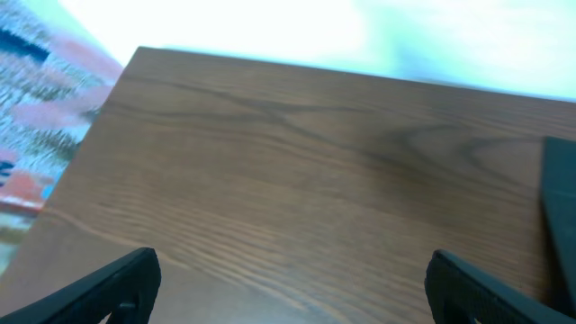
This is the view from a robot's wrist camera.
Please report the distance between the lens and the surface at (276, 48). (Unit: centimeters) 49.3 centimeters
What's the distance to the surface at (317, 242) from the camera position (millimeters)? 379 millimeters
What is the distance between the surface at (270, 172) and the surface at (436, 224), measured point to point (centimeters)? 23.1 centimeters
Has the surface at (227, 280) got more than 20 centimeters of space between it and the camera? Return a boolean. true
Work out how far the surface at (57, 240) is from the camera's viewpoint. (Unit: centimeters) 44.9 centimeters
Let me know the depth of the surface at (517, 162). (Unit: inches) 14.7 inches
